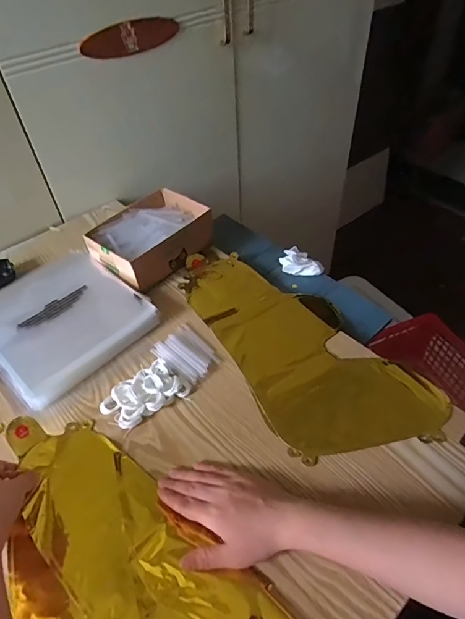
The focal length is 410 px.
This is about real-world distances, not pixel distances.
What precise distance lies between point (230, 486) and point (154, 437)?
0.400ft

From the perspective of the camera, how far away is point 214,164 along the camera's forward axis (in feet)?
3.437

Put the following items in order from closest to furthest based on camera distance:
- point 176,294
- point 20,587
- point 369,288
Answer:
point 20,587 < point 176,294 < point 369,288

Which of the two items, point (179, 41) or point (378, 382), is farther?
point (179, 41)

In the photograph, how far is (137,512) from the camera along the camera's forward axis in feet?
1.436

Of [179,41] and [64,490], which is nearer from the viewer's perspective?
[64,490]

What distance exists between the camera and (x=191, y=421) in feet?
1.698

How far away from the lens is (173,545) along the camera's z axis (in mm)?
418

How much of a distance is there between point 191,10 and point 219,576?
95.1 centimetres

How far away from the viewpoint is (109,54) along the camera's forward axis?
72.4 cm

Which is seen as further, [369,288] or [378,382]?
[369,288]

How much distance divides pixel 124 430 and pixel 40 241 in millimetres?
470

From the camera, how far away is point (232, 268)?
71.1cm

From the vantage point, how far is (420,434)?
0.493 metres

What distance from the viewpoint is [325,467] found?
47.3 centimetres

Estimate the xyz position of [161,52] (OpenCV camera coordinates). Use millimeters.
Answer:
(-149, -538, 858)

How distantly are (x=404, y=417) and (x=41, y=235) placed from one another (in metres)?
0.720

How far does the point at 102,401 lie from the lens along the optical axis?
1.785 feet

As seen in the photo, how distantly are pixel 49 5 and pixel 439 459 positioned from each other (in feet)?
2.836

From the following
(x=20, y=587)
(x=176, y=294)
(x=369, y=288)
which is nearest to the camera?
(x=20, y=587)

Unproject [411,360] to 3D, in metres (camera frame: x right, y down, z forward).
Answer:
(0.439, 0.125, 1.007)

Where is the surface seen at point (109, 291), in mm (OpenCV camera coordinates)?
(-194, -29, 650)

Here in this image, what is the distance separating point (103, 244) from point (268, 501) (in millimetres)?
461
